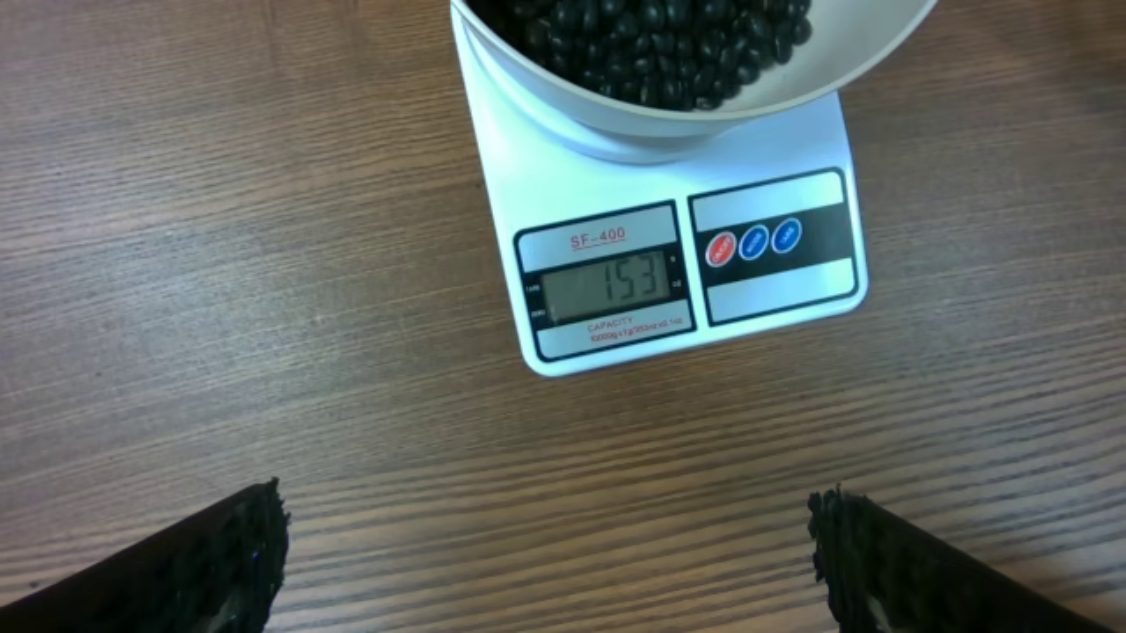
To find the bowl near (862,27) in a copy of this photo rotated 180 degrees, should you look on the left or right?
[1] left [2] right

[1] left

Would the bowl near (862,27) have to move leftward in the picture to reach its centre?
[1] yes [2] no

[1] yes

